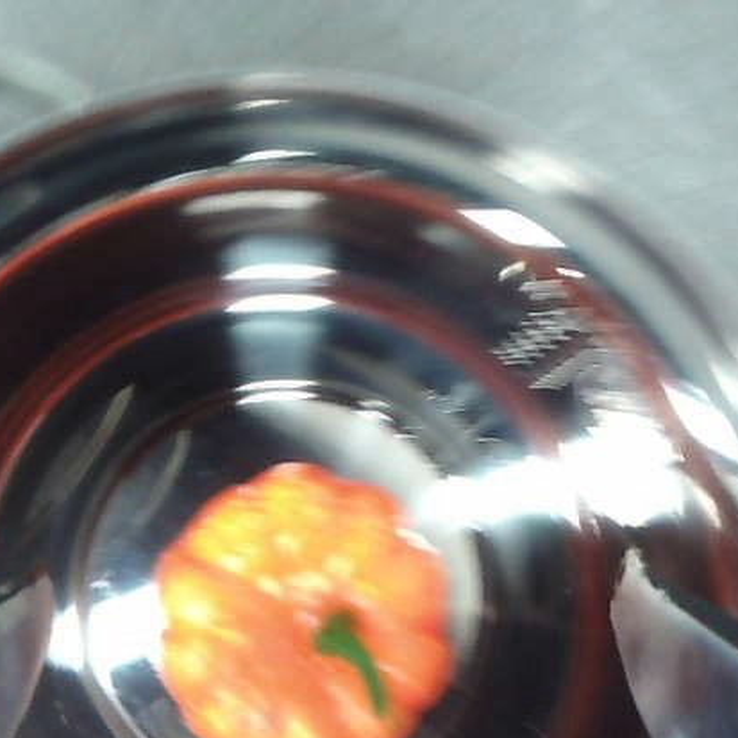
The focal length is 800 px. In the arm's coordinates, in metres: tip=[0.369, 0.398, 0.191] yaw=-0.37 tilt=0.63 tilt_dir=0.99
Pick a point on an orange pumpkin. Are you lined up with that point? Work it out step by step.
Orange pumpkin: pixel (308, 617)
Where the gripper would land if lowered vertically: (293, 593)
Offset right in the image ≈ 0.004 m
Offset up in the image ≈ -0.006 m
Image right, in the arm's axes = (cos(yaw), sin(yaw)) = (cos(-0.37), sin(-0.37)) = (0.932, -0.362)
Image up, in the arm's axes = (-sin(yaw), cos(yaw)) = (0.362, 0.932)
Move = offset right * image right + offset up * image up = 0.004 * (0.932, -0.362) + (-0.006) * (0.362, 0.932) = (0.002, -0.007) m
Target = tip + move = (0.369, 0.398) + (0.002, -0.007) = (0.371, 0.391) m
Length of the move = sqrt(0.002^2 + (-0.007)^2) = 0.007 m
Lined up (within 0.02 m)? 0.007 < 0.02, so yes
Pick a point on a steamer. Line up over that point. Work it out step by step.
Steamer: pixel (288, 125)
Where the gripper would land if lowered vertically: (293, 593)
Offset right in the image ≈ -0.006 m
Offset up in the image ≈ 0.116 m
Image right, in the arm's axes = (cos(yaw), sin(yaw)) = (cos(-0.37), sin(-0.37)) = (0.932, -0.362)
Image up, in the arm's axes = (-sin(yaw), cos(yaw)) = (0.362, 0.932)
Move = offset right * image right + offset up * image up = -0.006 * (0.932, -0.362) + 0.116 * (0.362, 0.932) = (0.036, 0.110) m
Target = tip + move = (0.369, 0.398) + (0.036, 0.110) = (0.405, 0.508) m
Length of the move = sqrt(0.036^2 + 0.110^2) = 0.116 m
Already lined up (within 0.02 m)? 0.116 >= 0.02, so no
